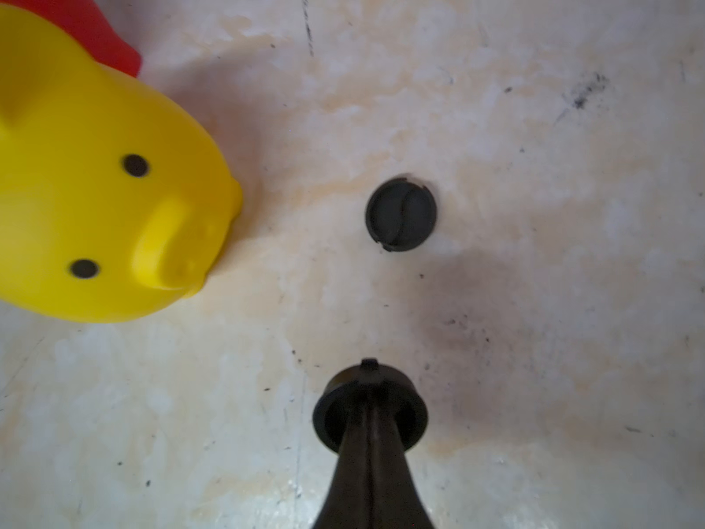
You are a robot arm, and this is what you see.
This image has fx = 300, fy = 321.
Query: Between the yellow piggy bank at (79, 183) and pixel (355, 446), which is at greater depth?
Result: yellow piggy bank at (79, 183)
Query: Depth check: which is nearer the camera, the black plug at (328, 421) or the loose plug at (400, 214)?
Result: black plug
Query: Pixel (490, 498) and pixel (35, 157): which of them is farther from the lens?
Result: pixel (490, 498)
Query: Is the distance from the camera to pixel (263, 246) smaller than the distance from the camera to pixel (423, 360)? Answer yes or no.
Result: no
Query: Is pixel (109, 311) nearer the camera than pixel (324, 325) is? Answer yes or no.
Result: yes
